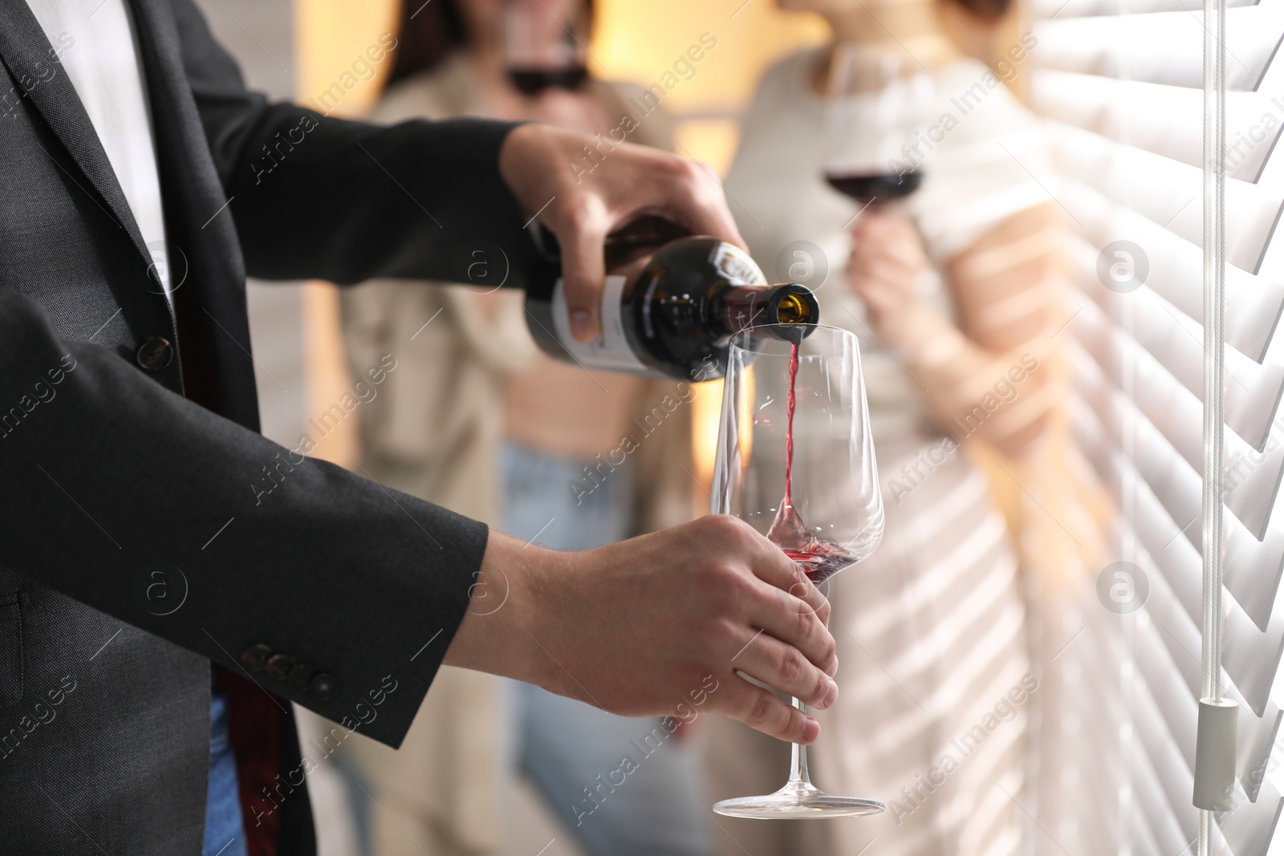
Is the wine bottle seen at x=665, y=307 farther from the camera than the wine glass seen at x=800, y=487? Yes or no?
Yes.
I'd like to know which is nearer the camera: point x=682, y=216 or the glass base seen at x=798, y=805.
The glass base seen at x=798, y=805.
Which is closer to the camera if you compare point x=415, y=222 and point x=253, y=569?
Point x=253, y=569.
depth of point x=676, y=280
I need it in inches.
Roughly 33.4 inches.
